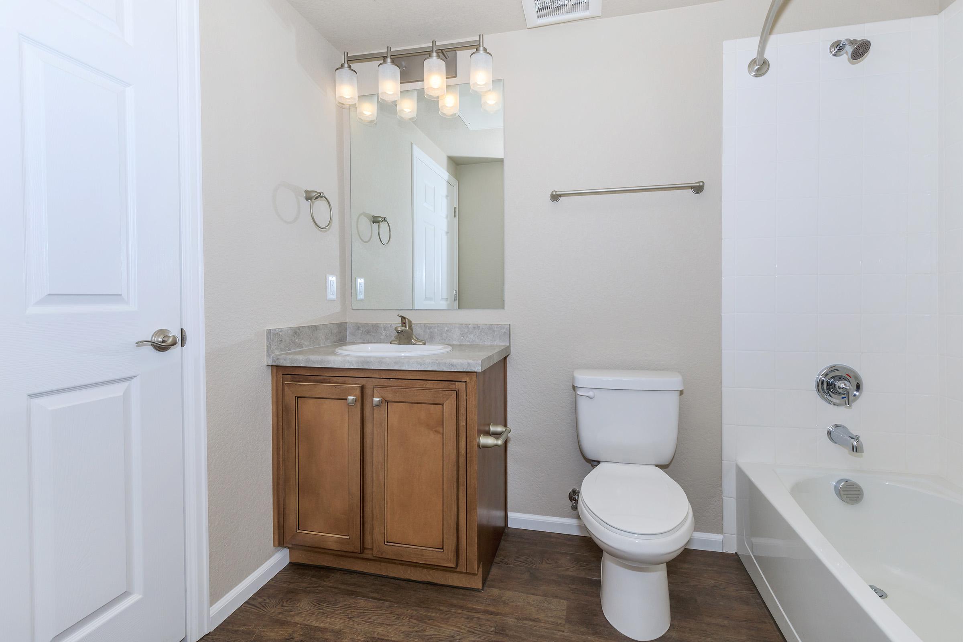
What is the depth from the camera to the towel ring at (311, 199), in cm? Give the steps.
Opposite edges: (314, 190), (325, 230)
Physical span across the view ≈ 18.1 cm
Span in the image = √((325 - 314)² + (230 - 190)²) = 41 px
Focal length ≈ 450 px
Distance = focal length × physical span / span in the image = 450 × 18.1 / 41 = 198.7 cm
